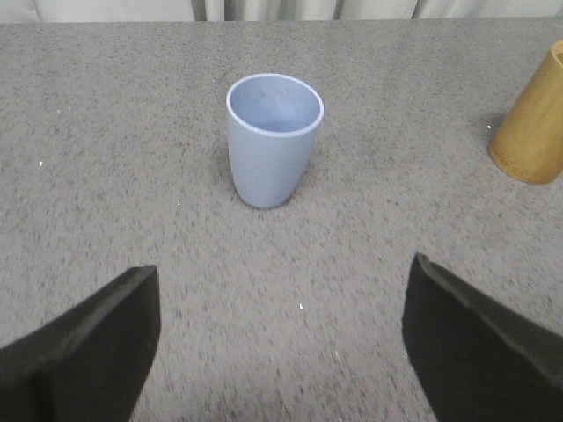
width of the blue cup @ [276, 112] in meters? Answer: 0.069
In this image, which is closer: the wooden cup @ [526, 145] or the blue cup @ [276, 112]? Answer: blue cup
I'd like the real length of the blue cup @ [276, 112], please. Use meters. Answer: 0.120
